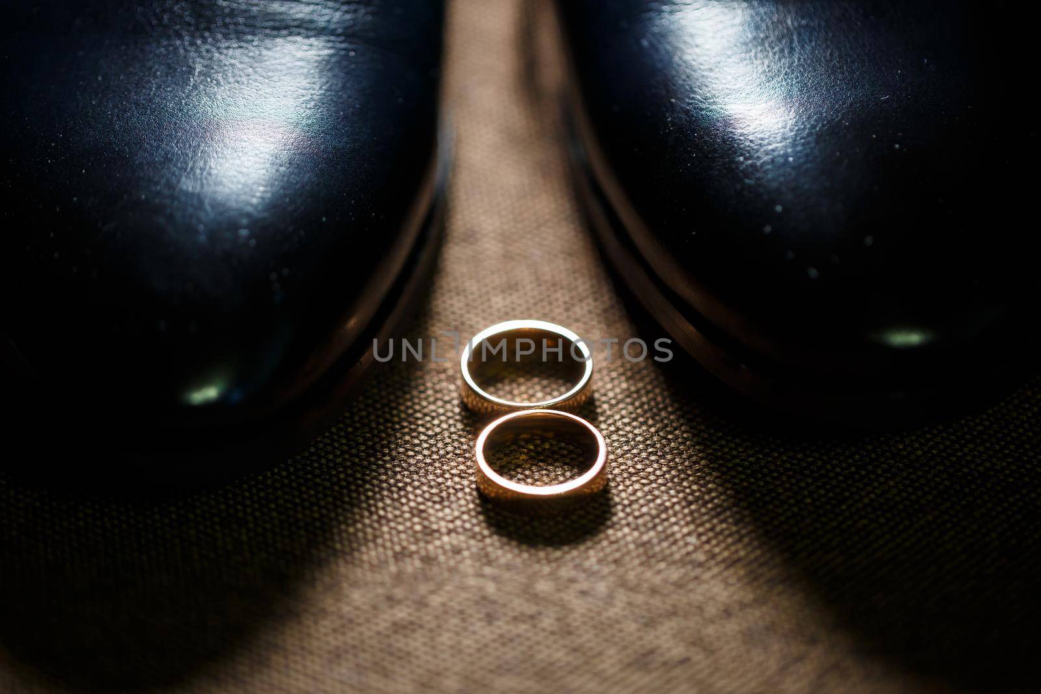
1. Across, is the gold wedding ring at 549,430 bigger than 1 cm? (yes/no)
yes
2. Range to the gold wedding ring at 549,430?
24.6 cm
